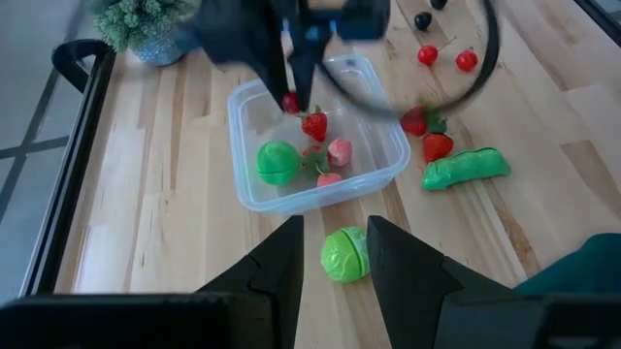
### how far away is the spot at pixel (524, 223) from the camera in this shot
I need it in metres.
0.311

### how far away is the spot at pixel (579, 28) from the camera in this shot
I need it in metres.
0.430

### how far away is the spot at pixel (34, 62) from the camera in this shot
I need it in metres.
2.436

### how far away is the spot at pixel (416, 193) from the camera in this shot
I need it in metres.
0.346

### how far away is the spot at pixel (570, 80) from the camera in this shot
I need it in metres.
0.390

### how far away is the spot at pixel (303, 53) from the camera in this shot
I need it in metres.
0.282

